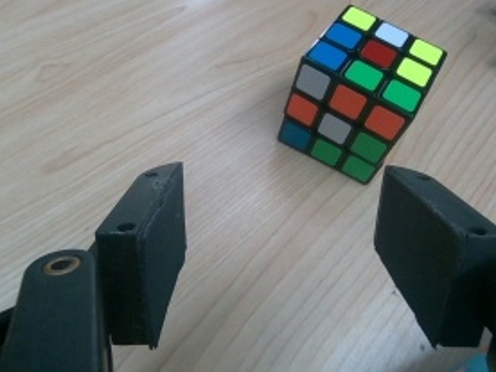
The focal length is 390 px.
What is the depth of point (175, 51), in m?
0.246
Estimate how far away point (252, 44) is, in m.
0.261
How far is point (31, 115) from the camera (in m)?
0.206
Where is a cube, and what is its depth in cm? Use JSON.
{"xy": [369, 67], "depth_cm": 17.6}
